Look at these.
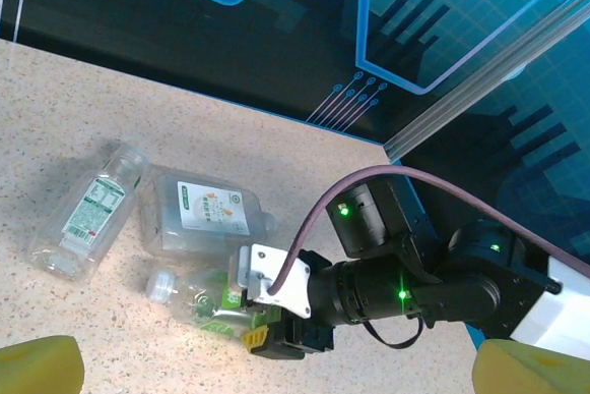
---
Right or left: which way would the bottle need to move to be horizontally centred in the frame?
Right
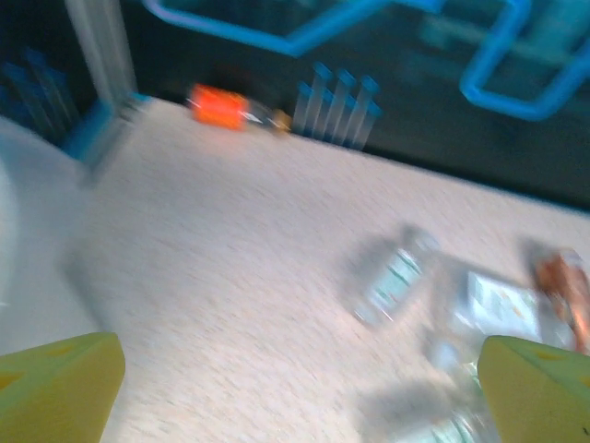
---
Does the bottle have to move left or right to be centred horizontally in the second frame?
Left
